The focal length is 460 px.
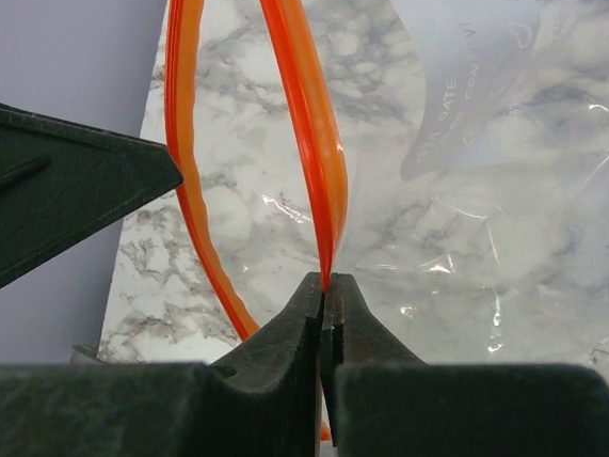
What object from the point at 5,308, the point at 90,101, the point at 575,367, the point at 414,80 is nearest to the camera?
the point at 575,367

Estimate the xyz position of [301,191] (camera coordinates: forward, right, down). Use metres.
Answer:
(0.415, -0.002, -0.033)

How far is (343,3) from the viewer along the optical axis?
0.412 meters

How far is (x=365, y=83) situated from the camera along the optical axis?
38.7 centimetres

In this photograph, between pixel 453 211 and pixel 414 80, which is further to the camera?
pixel 414 80

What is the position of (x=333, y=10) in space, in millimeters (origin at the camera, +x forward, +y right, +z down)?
(419, 27, -199)

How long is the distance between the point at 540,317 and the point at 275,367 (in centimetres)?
25.7

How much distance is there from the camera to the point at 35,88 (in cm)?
53.2

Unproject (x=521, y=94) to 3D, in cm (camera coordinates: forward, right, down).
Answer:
(30.4, 14.9, -9.3)

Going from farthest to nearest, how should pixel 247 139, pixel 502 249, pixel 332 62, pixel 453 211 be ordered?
1. pixel 247 139
2. pixel 332 62
3. pixel 453 211
4. pixel 502 249

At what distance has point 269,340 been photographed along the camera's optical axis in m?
0.091

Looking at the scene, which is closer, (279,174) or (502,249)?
(502,249)

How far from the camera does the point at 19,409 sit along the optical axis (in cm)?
3.4

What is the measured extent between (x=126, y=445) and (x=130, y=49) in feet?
2.143

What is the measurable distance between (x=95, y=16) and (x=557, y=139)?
533 millimetres

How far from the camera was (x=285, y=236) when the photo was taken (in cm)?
41.9

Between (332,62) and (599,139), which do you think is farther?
(332,62)

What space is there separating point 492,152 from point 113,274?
462 millimetres

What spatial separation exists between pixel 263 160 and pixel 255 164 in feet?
0.039

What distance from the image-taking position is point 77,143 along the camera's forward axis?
0.449ft

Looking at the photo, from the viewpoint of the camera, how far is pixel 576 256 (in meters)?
0.271

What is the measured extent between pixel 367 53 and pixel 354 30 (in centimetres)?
2.9

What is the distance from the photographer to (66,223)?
13.8 centimetres
